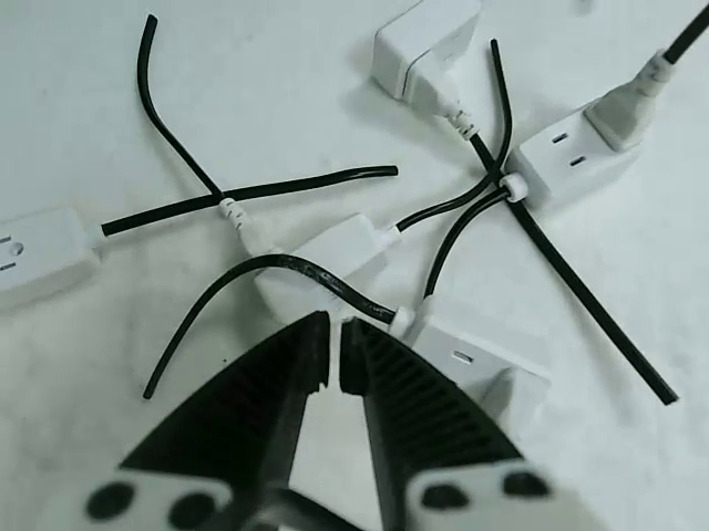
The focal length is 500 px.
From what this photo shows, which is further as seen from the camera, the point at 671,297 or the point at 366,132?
the point at 366,132

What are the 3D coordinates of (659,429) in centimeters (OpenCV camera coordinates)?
(11.5, 6.3, 18.6)

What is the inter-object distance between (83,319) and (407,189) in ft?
0.50

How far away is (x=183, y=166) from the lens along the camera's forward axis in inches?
9.48

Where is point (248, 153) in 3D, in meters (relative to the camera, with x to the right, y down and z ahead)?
(-0.048, -0.050, 0.240)

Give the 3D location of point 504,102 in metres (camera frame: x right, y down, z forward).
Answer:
(0.072, -0.072, 0.234)

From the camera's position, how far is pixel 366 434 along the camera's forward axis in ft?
0.64

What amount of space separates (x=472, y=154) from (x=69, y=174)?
0.19 m

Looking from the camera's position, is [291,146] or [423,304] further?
[291,146]

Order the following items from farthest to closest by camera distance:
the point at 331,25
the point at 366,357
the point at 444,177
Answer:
the point at 331,25, the point at 444,177, the point at 366,357

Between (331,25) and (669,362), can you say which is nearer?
(669,362)

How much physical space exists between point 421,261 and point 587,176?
0.240 ft

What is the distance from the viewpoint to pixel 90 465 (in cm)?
19.9

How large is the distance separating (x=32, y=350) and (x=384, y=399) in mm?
183

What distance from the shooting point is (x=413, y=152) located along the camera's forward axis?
0.765ft

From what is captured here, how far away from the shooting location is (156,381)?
0.673 ft

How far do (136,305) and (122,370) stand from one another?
0.090ft

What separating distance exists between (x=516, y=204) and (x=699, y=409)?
0.338ft

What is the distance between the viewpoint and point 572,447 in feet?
0.61

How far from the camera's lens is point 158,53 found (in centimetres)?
26.4

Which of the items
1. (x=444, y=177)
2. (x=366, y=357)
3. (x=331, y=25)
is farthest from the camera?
(x=331, y=25)

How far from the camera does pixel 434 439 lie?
89 mm

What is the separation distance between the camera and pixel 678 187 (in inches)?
8.51
